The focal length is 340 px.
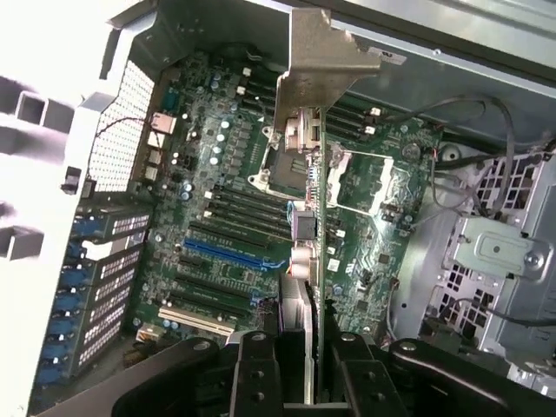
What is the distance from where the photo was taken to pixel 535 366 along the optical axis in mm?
279

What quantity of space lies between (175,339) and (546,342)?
1.240 ft

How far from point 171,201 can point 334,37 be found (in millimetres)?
319

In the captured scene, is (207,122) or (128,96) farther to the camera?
(207,122)

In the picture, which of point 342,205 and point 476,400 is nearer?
point 476,400

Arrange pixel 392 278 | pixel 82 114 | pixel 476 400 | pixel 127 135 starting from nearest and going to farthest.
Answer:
pixel 476 400, pixel 82 114, pixel 127 135, pixel 392 278

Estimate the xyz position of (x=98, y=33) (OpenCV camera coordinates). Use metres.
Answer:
(-0.126, -0.127, 0.239)

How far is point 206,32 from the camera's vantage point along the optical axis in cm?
32.1

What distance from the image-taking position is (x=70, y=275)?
0.261 m

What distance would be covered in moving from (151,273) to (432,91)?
0.342 meters

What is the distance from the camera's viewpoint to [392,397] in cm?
7.7

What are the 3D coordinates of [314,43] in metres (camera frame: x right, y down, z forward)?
(0.010, -0.046, 0.092)

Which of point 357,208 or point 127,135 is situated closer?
point 127,135

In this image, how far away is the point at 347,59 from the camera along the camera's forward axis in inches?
3.61

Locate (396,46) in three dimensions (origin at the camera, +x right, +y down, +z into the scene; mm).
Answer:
(81, -113, 231)

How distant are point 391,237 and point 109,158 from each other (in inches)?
11.72

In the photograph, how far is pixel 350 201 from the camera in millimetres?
383

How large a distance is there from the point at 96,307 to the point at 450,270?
37.6 cm

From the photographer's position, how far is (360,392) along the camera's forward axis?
79mm

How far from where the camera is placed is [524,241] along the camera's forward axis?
0.311 meters

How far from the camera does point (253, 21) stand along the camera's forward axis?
27.3cm

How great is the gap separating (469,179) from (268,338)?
0.383 meters

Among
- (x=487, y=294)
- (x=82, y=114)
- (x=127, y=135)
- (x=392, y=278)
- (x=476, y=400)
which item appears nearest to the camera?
(x=476, y=400)
